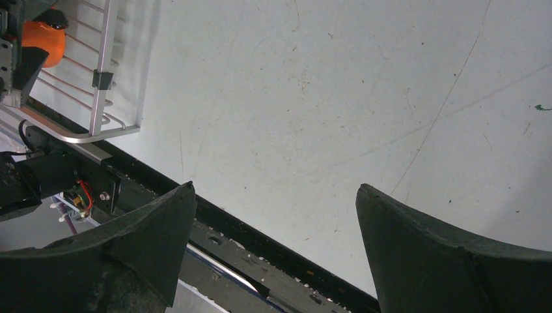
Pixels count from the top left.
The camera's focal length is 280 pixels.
(1) how far away is the surface at (536, 97) from the camera in this shot
Solution: 227 mm
(2) The surface at (184, 274) vs the surface at (112, 25), which is nearer the lens?
Solution: the surface at (112, 25)
(3) Tell me if the surface at (263, 234) is nearer to the camera than 540 mm. (Y/N)
Solution: Y
(4) Is it more than 200 mm from the camera to the surface at (102, 15)? (Y/N)
Solution: Y
(5) Can you see whether the surface at (300, 225) or the surface at (191, 291) is farther from the camera?
Solution: the surface at (191, 291)
(6) How far does the surface at (536, 97) sit from the surface at (300, 225)?
Solution: 252 mm
(7) Estimate the distance that separates the surface at (191, 291) and the surface at (102, 15).
Solution: 407 mm
